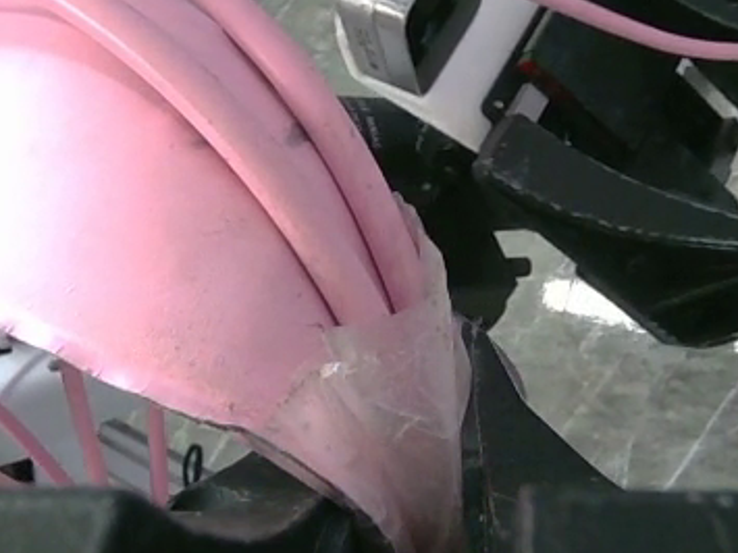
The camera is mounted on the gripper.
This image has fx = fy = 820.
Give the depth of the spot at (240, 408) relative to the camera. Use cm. 8.2 centimetres
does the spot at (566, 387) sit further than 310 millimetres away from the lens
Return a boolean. true
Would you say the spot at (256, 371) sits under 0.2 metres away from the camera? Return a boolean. true
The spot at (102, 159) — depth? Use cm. 9.0 centimetres
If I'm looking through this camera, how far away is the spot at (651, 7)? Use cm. 24.4 centimetres
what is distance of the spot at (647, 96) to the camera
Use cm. 25.5 centimetres
